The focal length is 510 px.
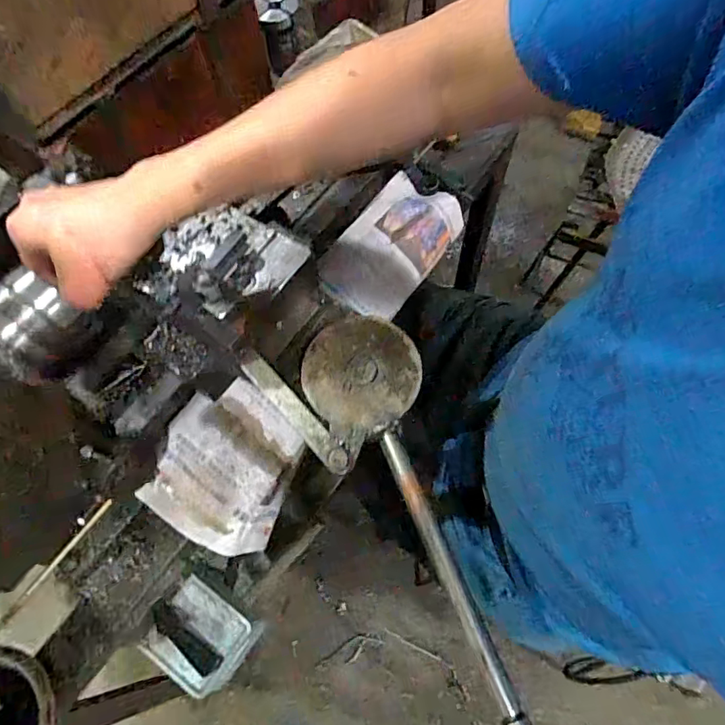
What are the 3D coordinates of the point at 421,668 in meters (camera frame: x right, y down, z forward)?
(0.127, 0.667, 1.096)

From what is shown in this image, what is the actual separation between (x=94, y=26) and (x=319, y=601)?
43.92 inches

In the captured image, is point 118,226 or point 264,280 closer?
point 118,226

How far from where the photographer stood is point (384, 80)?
0.325 meters

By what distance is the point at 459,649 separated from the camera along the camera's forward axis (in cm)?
109.9

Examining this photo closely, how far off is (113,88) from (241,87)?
17.2 cm

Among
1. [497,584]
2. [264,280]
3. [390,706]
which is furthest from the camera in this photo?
[390,706]

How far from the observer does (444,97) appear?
0.336 m

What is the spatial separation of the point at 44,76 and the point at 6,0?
2.63 inches

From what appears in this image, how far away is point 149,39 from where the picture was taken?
1.940ft

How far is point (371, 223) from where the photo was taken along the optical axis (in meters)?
0.664

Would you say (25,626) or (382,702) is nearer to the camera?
(25,626)

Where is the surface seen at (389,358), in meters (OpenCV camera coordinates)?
(0.023, -0.003, 0.429)

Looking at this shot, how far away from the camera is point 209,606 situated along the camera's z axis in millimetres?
561

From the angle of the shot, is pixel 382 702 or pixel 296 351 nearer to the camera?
pixel 296 351

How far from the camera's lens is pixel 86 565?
20.62 inches

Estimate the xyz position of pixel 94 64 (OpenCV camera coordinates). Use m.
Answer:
(-0.288, -0.320, 0.549)

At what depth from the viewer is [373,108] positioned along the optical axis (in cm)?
33.5

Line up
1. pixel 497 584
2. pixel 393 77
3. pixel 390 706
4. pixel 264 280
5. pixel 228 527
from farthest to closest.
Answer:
pixel 390 706 > pixel 228 527 > pixel 497 584 > pixel 264 280 > pixel 393 77

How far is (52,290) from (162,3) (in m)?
0.398

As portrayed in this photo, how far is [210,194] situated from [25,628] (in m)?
0.452

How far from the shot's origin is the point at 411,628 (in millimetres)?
1132

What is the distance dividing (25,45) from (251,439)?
17.87 inches
